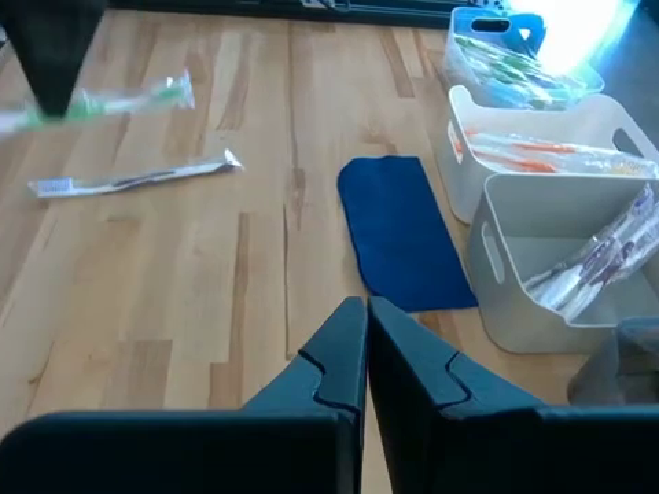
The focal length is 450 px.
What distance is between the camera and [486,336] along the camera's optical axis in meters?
0.38

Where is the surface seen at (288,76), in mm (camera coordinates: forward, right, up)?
(594, -54, 228)

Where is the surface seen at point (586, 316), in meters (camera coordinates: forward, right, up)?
(0.392, 0.228, -0.061)

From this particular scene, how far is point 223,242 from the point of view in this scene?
412 millimetres

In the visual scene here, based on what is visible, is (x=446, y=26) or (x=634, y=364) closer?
(x=634, y=364)

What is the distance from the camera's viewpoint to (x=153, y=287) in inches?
14.75

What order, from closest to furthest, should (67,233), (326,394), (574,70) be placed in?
(326,394), (67,233), (574,70)

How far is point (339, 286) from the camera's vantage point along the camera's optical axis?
394mm

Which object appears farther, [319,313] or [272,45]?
[272,45]

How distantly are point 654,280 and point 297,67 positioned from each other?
487mm

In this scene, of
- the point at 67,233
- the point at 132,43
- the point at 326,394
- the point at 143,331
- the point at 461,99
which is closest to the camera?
the point at 326,394

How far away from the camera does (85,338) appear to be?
34.2cm

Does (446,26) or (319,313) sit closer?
(319,313)

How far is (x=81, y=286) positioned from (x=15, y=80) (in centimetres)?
33.3

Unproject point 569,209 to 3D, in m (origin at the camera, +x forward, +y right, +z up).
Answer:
(0.420, 0.228, 0.036)

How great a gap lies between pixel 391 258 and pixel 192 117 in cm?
29.1

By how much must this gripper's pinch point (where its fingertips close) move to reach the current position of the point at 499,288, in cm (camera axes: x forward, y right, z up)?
(24.0, 12.2, -1.5)

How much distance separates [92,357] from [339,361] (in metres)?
0.32

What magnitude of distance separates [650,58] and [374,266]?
3072 mm

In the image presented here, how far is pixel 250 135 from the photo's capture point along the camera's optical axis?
509 millimetres

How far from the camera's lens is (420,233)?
0.44 meters

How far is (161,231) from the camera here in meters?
0.41

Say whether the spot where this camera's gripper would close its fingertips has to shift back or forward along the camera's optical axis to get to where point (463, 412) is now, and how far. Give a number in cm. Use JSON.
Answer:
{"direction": "back", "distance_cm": 5.3}

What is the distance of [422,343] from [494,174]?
0.34m

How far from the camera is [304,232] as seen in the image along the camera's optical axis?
1.404 ft

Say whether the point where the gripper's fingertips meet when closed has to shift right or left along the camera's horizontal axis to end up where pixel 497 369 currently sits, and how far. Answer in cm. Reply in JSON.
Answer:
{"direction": "right", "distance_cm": 12.4}

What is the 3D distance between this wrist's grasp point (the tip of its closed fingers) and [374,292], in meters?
0.28
